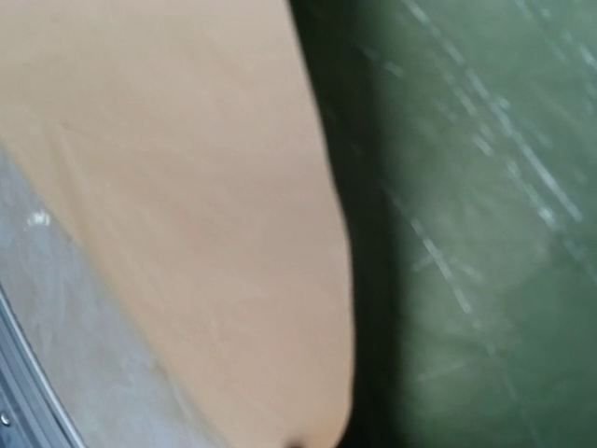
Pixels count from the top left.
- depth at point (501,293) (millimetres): 64
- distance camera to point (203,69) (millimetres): 91
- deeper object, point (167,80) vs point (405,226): point (167,80)
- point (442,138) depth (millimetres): 65
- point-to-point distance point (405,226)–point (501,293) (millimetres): 17
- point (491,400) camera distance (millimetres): 68
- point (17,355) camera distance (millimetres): 210
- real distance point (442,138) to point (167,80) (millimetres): 61
